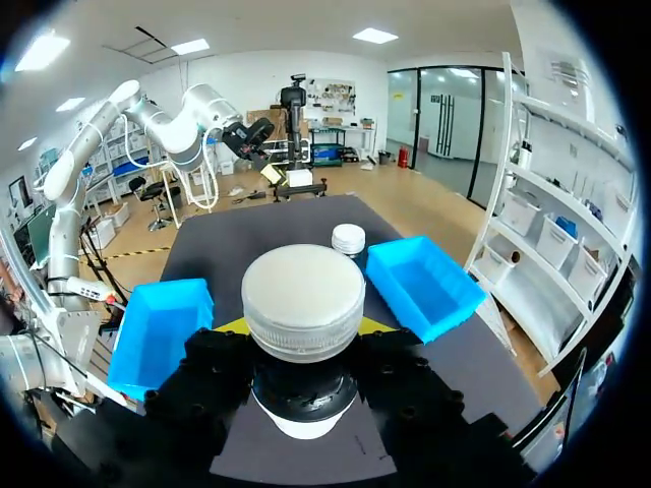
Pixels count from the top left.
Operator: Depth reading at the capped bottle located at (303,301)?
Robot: 6.6 cm
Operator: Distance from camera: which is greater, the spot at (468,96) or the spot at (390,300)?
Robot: the spot at (468,96)
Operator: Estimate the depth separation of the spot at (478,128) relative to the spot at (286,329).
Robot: 222.0 cm
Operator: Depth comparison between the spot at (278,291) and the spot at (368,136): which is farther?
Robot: the spot at (368,136)
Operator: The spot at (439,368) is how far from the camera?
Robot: 26.9 cm
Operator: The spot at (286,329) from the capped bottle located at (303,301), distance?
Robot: 1.1 cm
